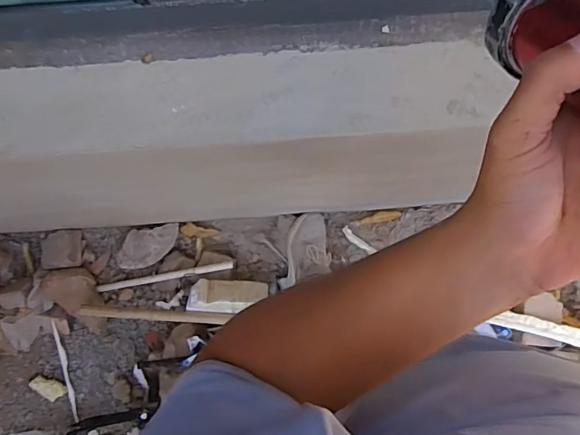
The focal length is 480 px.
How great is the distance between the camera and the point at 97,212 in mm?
1426

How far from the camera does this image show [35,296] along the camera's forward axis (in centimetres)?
136.4

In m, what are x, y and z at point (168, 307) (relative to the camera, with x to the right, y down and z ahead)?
(-0.368, 0.272, 1.444)

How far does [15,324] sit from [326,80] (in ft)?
4.331

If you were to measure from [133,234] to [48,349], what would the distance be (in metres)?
0.424

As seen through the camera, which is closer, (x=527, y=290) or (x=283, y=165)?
(x=527, y=290)

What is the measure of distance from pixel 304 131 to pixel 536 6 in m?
0.194

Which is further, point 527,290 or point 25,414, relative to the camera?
point 25,414

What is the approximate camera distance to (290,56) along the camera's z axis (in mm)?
423

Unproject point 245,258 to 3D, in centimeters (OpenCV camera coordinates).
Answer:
(-13.3, 12.5, 144.7)

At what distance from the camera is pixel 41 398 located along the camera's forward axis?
139.9 cm

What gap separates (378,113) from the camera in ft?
1.374

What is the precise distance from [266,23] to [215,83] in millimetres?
66

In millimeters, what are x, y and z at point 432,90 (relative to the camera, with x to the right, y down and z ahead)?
(123, -110, 422)

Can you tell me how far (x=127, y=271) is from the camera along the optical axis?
1.432 m

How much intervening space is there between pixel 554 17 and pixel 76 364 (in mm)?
1483

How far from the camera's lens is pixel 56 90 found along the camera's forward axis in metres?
0.421

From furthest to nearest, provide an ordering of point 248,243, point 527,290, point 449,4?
point 248,243
point 449,4
point 527,290

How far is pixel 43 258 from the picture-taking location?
4.589 ft

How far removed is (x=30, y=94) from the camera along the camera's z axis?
423mm

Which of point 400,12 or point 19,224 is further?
point 19,224

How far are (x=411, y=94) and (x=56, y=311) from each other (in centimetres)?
129.3

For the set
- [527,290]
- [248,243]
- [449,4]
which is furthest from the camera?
[248,243]
